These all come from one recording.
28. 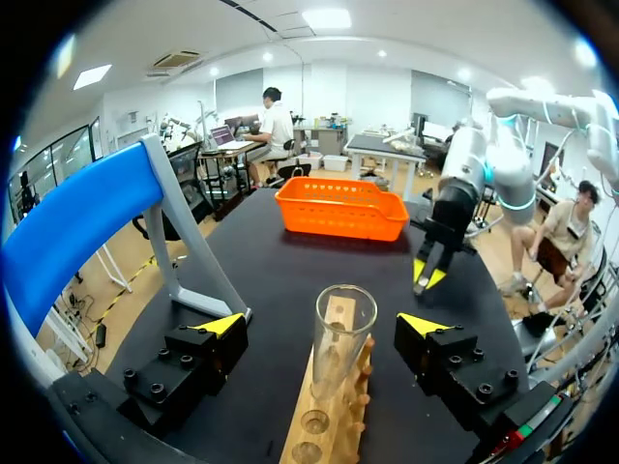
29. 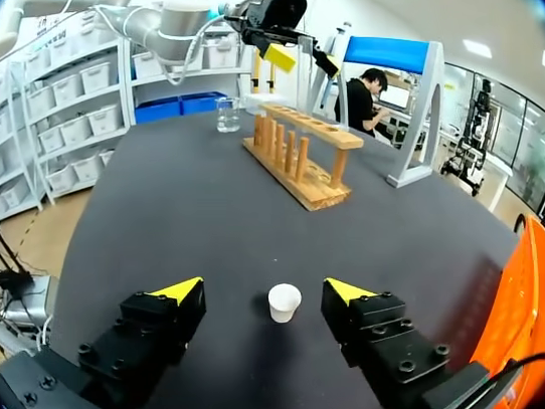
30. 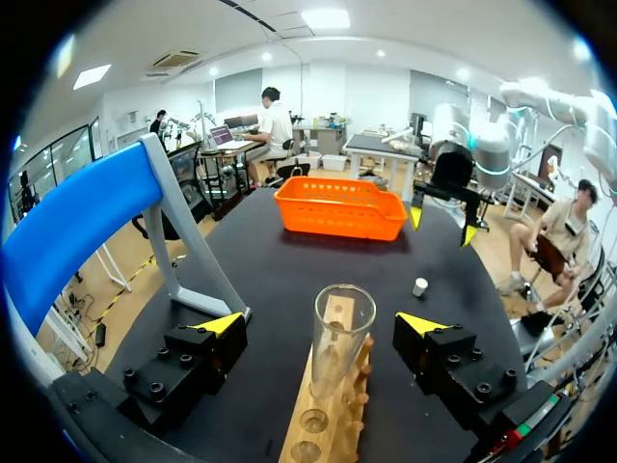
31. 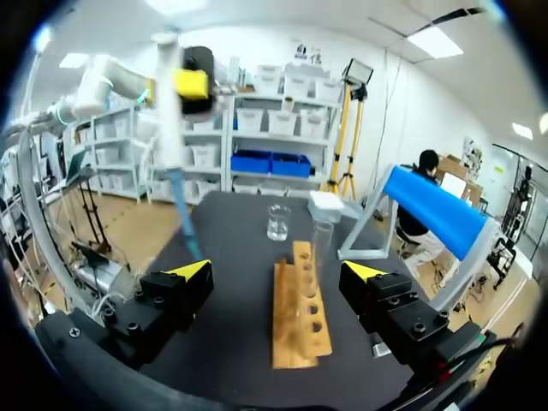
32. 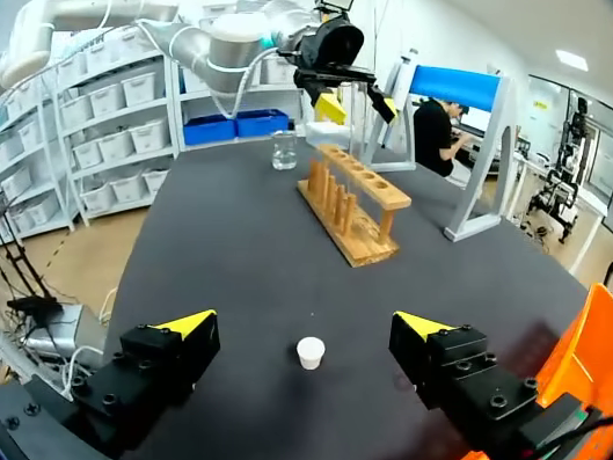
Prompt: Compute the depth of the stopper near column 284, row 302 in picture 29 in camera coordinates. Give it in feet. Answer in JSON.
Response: {"result_ft": 0.4}

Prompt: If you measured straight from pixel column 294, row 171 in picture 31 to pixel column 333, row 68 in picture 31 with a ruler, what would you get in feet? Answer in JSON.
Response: {"result_ft": 5.2}

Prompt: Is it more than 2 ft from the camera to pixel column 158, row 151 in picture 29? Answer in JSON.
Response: {"result": false}

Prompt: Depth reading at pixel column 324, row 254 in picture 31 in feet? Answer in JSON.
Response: {"result_ft": 0.7}

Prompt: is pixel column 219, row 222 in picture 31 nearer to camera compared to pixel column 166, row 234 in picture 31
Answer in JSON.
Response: {"result": true}

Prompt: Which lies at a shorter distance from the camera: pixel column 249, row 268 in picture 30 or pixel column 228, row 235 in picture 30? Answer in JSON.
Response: {"result": "pixel column 249, row 268 in picture 30"}

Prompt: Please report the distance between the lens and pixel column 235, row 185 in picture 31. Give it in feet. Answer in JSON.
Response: {"result_ft": 6.9}

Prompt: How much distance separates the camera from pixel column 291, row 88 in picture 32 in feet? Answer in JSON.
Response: {"result_ft": 5.7}

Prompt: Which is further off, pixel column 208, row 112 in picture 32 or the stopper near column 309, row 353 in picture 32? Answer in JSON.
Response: {"result": "pixel column 208, row 112 in picture 32"}

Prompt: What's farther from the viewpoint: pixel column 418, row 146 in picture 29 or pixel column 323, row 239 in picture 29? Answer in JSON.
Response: {"result": "pixel column 418, row 146 in picture 29"}

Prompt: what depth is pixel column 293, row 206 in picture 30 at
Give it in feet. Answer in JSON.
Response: {"result_ft": 1.4}

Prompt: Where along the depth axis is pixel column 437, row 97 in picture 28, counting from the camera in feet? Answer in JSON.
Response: {"result_ft": 11.6}

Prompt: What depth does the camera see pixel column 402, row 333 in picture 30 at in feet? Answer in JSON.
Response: {"result_ft": 0.3}

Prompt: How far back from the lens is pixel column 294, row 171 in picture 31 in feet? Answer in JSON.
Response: {"result_ft": 6.1}

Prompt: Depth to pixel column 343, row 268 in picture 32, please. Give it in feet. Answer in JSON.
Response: {"result_ft": 1.0}

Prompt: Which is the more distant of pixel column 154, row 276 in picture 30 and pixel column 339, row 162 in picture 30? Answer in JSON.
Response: {"result": "pixel column 339, row 162 in picture 30"}

